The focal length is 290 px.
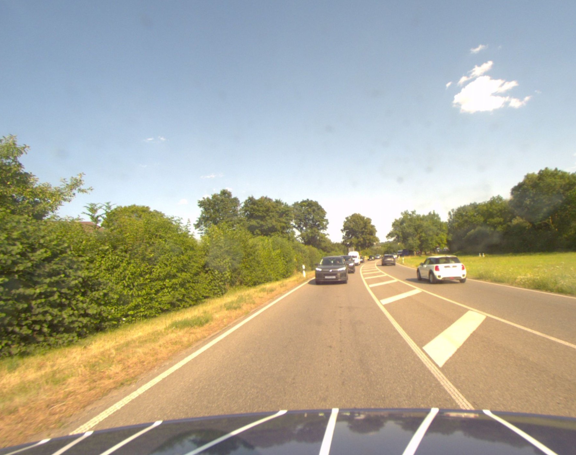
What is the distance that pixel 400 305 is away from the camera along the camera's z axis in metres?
8.98

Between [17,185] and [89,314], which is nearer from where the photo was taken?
[89,314]

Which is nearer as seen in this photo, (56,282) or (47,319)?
(47,319)

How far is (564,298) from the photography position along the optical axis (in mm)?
8340

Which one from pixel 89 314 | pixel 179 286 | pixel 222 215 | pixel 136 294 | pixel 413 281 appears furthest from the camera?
pixel 222 215

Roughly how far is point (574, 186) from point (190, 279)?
233 ft

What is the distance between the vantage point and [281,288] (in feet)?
51.2

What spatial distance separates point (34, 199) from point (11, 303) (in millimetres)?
4439

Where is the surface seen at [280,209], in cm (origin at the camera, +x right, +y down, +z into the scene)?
(-101, -422, 7435)

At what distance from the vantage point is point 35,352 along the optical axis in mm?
6194

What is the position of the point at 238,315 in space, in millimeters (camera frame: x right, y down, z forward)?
(-1379, 2626, 8808)

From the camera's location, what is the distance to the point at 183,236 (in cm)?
1117

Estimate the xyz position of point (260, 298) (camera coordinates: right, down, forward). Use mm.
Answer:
(-1027, 2952, 12294)

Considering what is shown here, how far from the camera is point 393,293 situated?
39.2 ft

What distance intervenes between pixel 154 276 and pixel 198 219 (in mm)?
57974

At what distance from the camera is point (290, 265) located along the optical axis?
24.1 meters

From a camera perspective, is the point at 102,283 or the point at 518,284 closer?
the point at 102,283

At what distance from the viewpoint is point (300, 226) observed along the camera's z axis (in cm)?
7717

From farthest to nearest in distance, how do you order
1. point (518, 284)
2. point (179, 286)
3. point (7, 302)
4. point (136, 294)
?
point (518, 284), point (179, 286), point (136, 294), point (7, 302)

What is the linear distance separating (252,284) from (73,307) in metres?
9.85

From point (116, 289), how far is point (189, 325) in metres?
2.36

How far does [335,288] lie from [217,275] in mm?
5899

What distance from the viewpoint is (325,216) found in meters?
74.6
